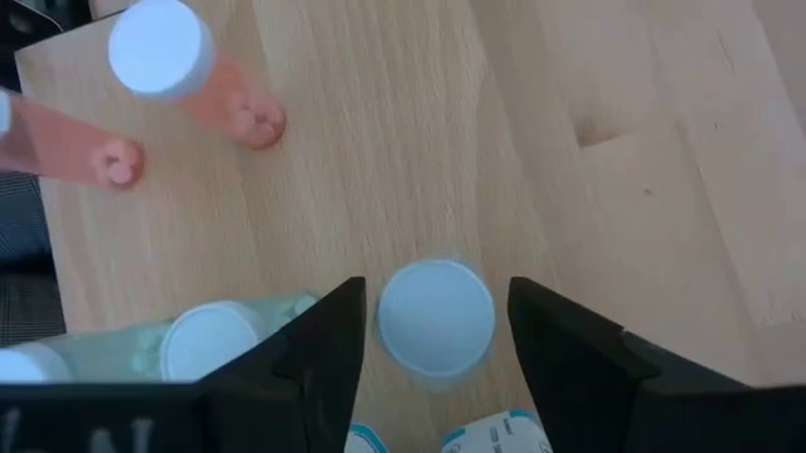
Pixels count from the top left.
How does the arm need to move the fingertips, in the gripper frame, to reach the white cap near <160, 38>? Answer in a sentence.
Expressed in the hand's own frame, the displacement to the white cap near <160, 38> is 0.074 metres left, 0.065 metres up and 0.020 metres forward.
